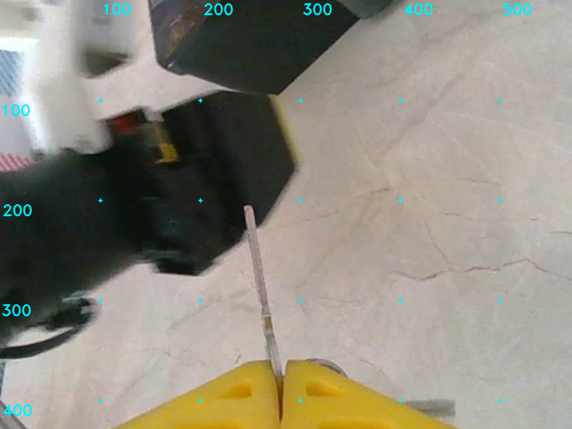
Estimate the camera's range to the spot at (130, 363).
18.5 inches

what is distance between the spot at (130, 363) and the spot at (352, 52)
12.9 inches

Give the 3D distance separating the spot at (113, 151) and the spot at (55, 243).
1.6 inches

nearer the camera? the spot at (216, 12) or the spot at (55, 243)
the spot at (55, 243)

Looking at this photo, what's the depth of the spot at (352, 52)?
12.6 inches

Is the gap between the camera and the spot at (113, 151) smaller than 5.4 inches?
no

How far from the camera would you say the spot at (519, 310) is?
9.0 inches

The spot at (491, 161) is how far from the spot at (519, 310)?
2.7 inches

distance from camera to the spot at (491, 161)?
9.7 inches

